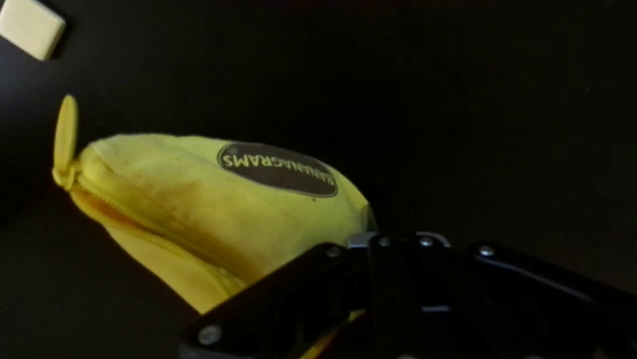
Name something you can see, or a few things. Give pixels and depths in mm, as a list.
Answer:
- bag (198,189): 134 mm

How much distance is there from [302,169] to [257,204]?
25 millimetres

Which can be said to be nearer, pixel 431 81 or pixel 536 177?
pixel 431 81

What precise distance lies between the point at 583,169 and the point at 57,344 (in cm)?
30.0

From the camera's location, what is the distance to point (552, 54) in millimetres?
150

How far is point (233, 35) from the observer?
14.5cm

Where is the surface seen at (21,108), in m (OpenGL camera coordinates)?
(-0.127, 0.031, -0.156)

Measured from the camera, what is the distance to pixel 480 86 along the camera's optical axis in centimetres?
15.5

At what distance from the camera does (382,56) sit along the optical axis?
150 mm

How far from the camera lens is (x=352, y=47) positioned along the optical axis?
5.82 inches

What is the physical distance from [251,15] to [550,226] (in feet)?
0.570

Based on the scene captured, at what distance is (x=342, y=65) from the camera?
151 mm

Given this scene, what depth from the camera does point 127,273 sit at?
193 mm

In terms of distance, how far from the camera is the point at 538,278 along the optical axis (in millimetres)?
105

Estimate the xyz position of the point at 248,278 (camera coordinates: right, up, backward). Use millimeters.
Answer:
(-27, -36, -137)

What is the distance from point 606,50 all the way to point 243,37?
148mm

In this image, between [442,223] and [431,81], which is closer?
[431,81]
